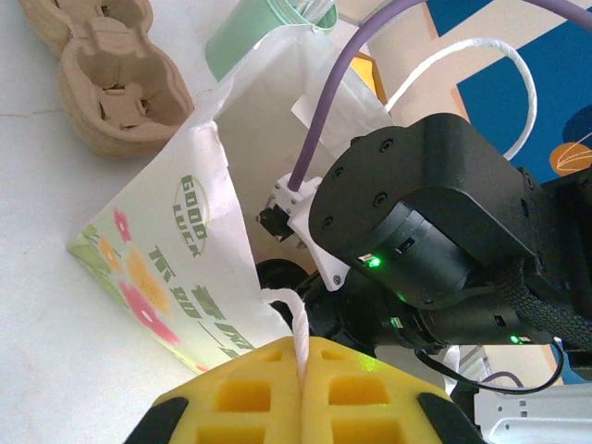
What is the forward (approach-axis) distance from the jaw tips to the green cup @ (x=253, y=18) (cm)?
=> 42 cm
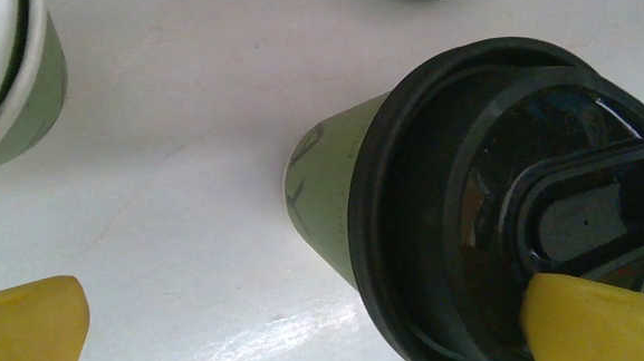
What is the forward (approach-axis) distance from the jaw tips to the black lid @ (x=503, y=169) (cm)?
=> 1 cm
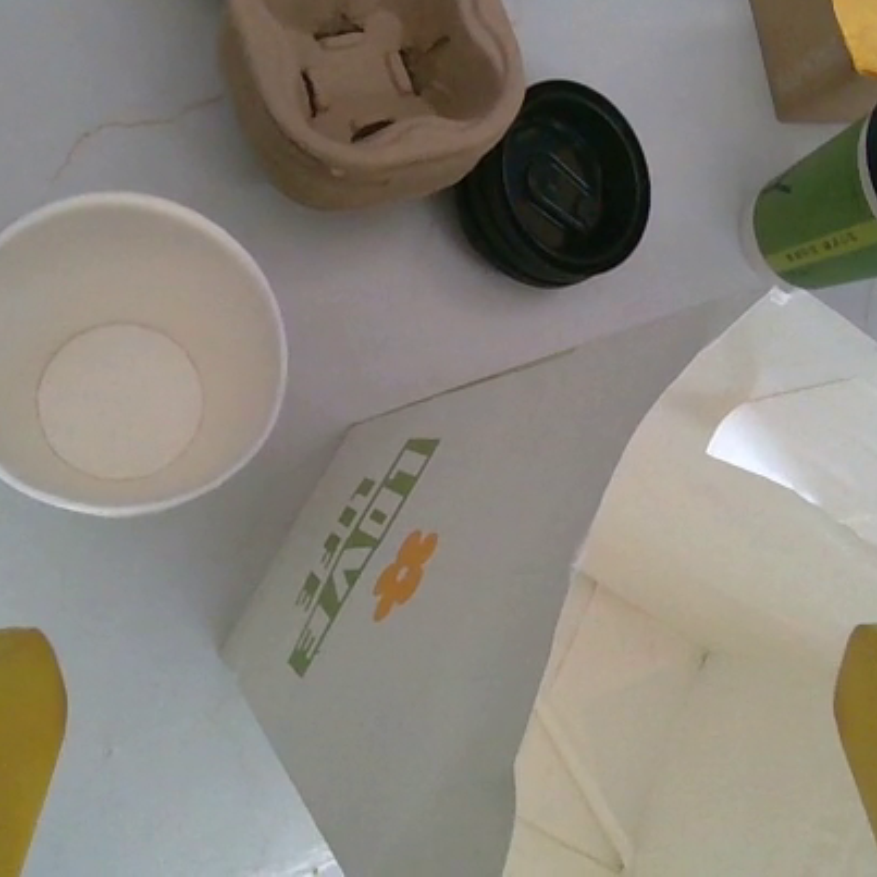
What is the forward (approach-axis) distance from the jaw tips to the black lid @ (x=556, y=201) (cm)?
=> 32 cm
